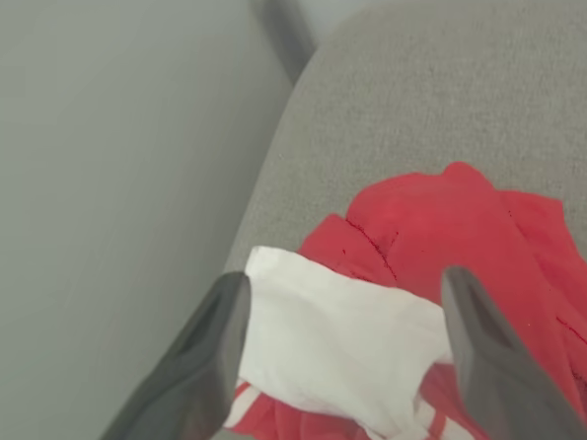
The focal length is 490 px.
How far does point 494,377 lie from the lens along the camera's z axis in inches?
2.79

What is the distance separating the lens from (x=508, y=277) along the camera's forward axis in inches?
7.81

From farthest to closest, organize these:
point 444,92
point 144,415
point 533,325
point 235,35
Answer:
point 235,35
point 444,92
point 533,325
point 144,415

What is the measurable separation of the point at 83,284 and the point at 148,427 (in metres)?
0.378

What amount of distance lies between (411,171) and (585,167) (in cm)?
10.2

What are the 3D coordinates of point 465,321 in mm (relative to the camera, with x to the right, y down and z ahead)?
(31, 18, 83)

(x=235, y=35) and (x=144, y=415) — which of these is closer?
(x=144, y=415)

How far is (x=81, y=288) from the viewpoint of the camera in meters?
0.416

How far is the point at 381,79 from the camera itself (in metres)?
0.355

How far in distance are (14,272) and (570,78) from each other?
15.70 inches

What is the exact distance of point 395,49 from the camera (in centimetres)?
36.4

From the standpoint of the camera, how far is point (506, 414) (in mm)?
66

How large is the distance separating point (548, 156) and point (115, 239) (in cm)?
34.6

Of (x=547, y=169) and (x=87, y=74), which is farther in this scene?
(x=87, y=74)

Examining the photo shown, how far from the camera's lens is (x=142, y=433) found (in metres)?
0.069

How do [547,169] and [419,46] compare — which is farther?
[419,46]

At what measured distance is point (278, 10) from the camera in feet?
1.902

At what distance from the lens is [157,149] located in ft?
1.503

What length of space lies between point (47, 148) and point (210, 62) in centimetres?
19.0

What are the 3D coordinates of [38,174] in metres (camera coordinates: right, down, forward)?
(-0.174, -0.031, 0.365)

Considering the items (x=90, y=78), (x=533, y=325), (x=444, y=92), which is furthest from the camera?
(x=90, y=78)

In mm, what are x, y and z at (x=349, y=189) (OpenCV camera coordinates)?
(37, -20, 315)

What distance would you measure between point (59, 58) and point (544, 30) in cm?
33.5
